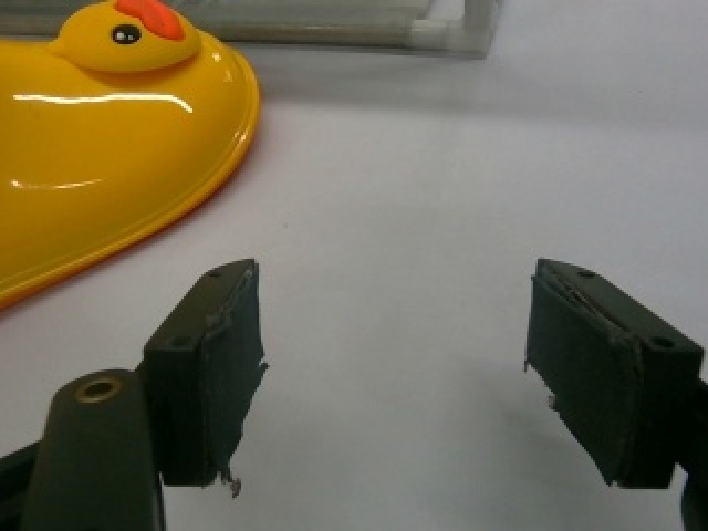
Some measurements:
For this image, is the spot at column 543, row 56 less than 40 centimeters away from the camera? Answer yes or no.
Yes.

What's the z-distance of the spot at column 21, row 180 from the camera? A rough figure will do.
That's 14 centimeters.

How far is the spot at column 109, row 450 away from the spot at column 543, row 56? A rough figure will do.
Straight line: 21 centimeters.

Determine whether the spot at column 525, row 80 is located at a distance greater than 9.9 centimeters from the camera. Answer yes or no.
Yes.

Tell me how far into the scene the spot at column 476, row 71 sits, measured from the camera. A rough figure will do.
The camera is 20 centimeters from the spot at column 476, row 71.

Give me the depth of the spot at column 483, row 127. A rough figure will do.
About 18 centimeters.

